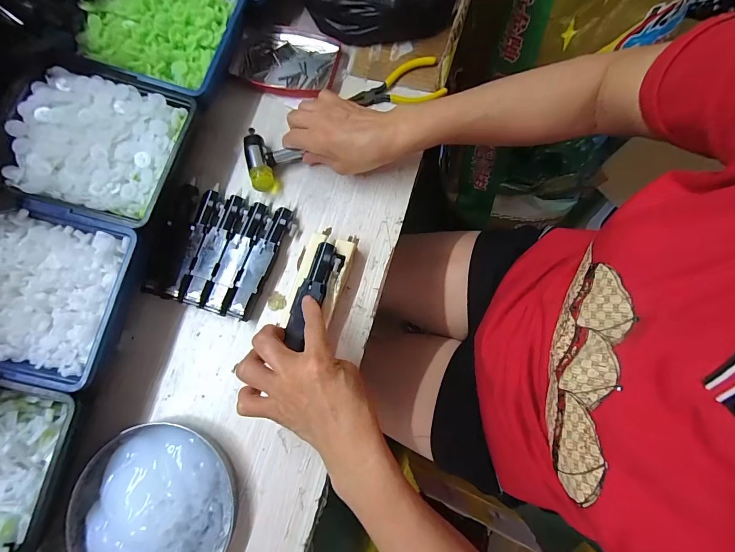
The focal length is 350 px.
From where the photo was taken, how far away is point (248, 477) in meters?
0.32

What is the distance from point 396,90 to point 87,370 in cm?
41.1

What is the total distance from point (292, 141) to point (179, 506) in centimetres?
35.0

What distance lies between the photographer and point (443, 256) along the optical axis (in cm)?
47.4

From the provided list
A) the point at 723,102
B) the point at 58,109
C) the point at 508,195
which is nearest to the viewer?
the point at 723,102

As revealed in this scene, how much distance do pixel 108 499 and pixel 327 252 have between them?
284mm

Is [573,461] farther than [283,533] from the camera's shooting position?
No

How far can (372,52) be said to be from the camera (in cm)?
40.8

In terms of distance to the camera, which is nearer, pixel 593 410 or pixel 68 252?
pixel 593 410

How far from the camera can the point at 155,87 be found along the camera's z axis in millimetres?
344

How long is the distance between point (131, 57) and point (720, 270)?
506 millimetres

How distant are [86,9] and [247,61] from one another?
0.517 feet

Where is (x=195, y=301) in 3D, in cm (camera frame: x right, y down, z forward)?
(-16.9, 2.5, 34.0)

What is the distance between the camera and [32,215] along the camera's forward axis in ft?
1.03

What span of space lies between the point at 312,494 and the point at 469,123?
1.207 ft

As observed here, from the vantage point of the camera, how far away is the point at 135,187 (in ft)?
1.11

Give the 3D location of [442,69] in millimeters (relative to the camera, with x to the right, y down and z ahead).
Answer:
(84, -233, 390)

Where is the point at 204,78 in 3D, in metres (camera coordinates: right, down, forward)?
(-0.168, -0.204, 0.357)

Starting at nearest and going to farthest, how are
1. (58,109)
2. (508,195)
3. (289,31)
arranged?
(58,109)
(289,31)
(508,195)

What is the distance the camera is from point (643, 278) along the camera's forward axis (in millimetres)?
216

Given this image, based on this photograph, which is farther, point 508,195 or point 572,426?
point 508,195

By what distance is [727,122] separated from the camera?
0.658 feet

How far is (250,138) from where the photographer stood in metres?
0.38
